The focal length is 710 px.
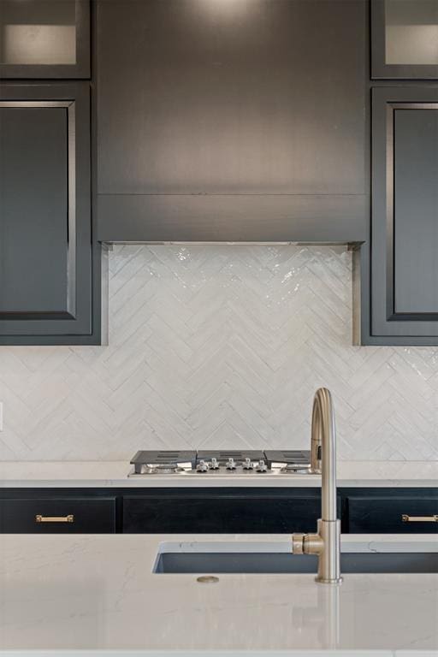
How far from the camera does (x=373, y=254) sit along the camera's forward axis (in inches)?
111

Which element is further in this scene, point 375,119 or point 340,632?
point 375,119

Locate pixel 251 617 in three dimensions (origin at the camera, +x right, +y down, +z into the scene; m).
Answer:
(0.05, 0.47, 1.16)

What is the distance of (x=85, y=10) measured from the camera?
2787 millimetres

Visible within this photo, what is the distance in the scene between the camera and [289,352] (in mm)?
3162

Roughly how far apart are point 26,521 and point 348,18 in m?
2.28

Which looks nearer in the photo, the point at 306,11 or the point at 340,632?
the point at 340,632

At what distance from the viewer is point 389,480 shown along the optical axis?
266 centimetres

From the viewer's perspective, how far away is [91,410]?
315 centimetres

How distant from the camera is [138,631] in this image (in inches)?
42.8

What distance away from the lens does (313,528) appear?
2.60m

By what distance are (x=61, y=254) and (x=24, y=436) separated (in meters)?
0.87

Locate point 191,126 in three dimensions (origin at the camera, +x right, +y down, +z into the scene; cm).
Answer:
(-11, -79, 278)

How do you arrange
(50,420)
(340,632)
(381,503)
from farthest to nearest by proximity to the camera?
1. (50,420)
2. (381,503)
3. (340,632)

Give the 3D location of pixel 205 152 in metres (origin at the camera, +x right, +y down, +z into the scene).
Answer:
(-0.05, -0.68, 2.78)

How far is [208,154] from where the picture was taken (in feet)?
9.12

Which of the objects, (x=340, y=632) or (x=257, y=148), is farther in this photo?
(x=257, y=148)

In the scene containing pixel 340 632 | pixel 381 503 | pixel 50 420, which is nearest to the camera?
pixel 340 632

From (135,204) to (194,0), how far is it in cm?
83

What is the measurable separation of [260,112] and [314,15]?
43 cm

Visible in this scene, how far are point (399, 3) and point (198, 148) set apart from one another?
99 centimetres

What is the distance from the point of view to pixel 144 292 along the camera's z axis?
3.16 meters

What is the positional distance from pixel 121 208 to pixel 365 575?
1.82 m
